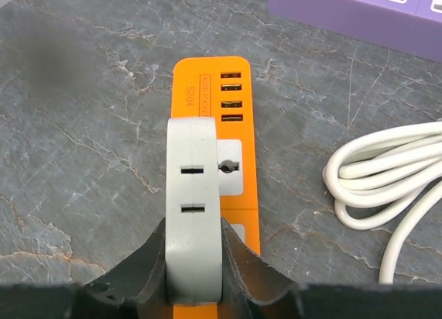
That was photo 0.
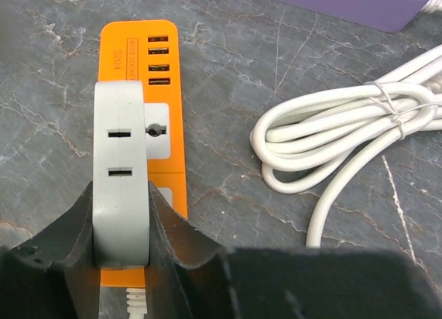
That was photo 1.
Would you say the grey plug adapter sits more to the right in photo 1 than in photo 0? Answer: no
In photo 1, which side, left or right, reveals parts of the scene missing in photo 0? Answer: right
